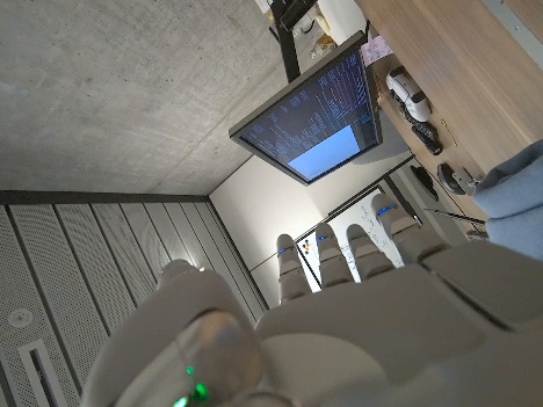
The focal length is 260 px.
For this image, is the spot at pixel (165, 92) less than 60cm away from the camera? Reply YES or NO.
NO.
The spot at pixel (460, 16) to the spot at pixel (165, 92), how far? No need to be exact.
approx 134cm
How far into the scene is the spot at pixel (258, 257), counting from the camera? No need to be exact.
Maybe 257cm.
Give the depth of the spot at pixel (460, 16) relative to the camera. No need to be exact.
30cm from the camera.
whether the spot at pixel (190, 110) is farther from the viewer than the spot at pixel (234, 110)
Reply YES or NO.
NO.
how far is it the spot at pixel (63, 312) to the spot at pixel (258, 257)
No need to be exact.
My estimate is 165cm.
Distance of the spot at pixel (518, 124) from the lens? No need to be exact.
It's about 31cm away.
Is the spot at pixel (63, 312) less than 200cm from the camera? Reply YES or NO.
YES.
